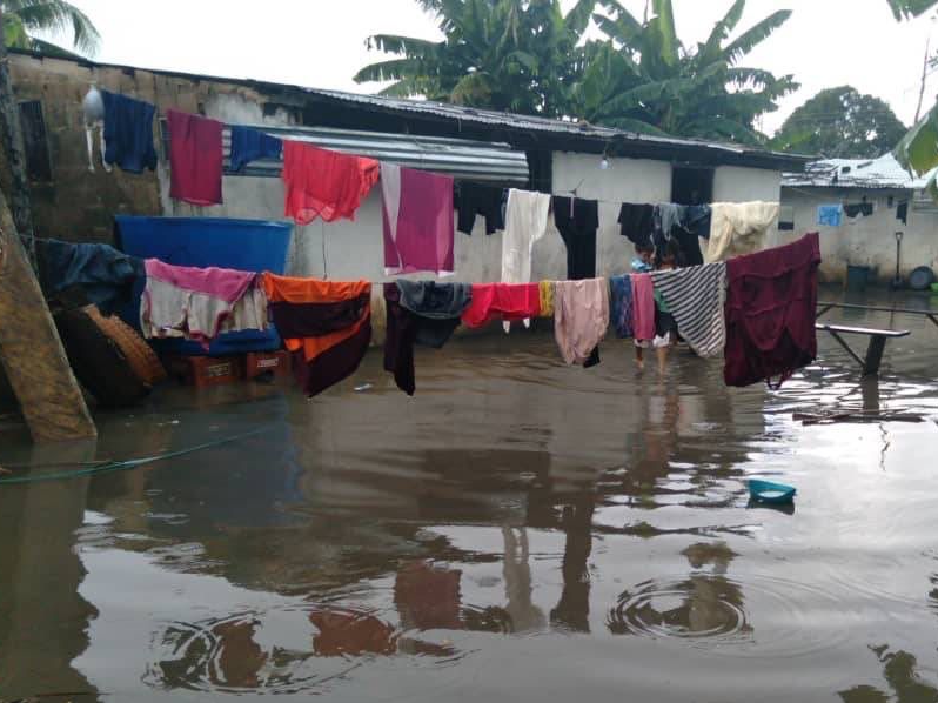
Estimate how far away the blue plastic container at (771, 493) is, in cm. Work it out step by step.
Endpoints: (746, 485), (796, 494)
Real size ~ 36.1 cm
Apparent size = sqrt((796 - 746)**2 + (494 - 485)**2) = 51 px
Focal length ~ 930 px
Distance from the camera = focal length * real size / apparent size = 930 * 36.1 / 51 = 658.3 cm
